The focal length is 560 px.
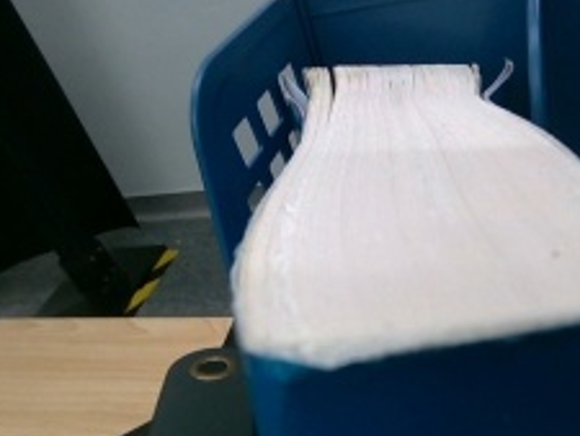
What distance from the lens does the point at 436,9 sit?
188 millimetres

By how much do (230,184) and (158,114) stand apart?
5.156 ft

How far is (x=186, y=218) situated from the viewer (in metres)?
1.87

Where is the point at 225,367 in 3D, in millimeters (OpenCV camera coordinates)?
(-9, 22, 84)

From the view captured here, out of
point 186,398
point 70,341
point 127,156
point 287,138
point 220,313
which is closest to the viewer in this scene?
point 186,398

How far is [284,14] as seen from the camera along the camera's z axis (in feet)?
0.64

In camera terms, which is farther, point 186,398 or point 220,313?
point 220,313

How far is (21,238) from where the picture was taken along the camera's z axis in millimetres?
1646

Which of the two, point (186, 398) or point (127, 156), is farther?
point (127, 156)

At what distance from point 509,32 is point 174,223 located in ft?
5.74

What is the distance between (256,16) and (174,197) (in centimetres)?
171.0

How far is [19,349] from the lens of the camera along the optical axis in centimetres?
55.6

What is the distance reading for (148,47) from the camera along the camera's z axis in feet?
5.03

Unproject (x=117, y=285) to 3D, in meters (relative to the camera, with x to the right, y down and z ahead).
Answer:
(-0.481, 0.192, 1.645)

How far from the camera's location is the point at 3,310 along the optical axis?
1.65 meters

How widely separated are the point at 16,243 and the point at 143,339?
4.322 feet

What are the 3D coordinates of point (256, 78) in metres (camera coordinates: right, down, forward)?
(-0.010, -0.042, 0.176)

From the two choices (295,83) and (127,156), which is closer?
(295,83)

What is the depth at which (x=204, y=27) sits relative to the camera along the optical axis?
4.791 feet

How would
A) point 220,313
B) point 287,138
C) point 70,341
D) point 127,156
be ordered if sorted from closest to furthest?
1. point 287,138
2. point 70,341
3. point 220,313
4. point 127,156

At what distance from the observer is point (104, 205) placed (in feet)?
5.38

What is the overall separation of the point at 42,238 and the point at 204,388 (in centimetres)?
168.6

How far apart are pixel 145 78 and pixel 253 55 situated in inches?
59.27
